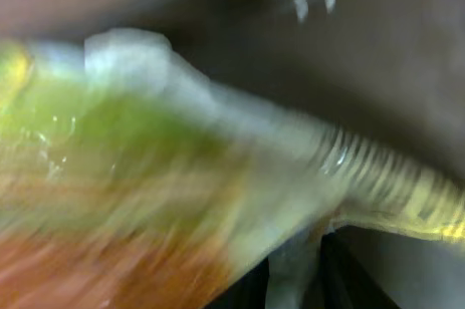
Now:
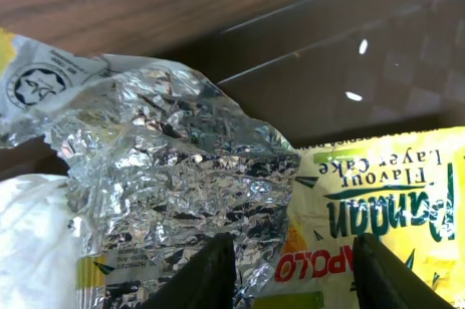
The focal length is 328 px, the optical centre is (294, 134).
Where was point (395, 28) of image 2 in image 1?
out of view
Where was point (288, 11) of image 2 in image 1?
out of view
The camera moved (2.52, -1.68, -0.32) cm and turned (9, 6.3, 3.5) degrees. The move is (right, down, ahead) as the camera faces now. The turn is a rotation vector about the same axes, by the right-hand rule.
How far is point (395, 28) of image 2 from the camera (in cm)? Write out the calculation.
In image 1: out of view, so can't triangulate
Estimated depth ≈ 13.2 cm
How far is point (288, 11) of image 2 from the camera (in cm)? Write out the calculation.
In image 1: out of view, so can't triangulate
Estimated depth ≈ 13.3 cm
